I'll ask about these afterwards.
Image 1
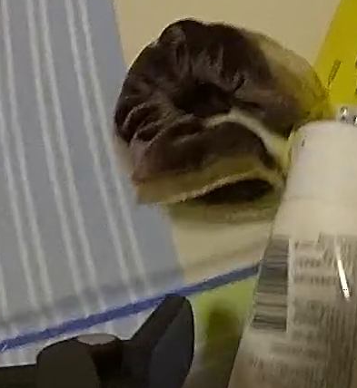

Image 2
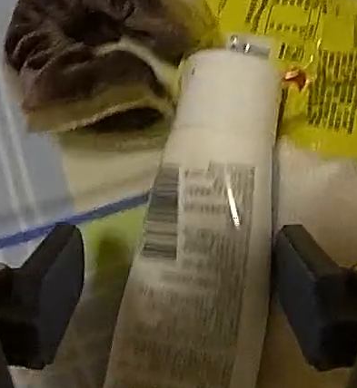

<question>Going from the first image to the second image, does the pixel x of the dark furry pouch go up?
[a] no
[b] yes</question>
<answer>a</answer>
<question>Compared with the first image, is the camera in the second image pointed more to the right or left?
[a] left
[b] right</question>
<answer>b</answer>
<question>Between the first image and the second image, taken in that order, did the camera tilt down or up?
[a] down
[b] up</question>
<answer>a</answer>
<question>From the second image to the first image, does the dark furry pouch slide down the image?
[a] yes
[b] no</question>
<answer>a</answer>
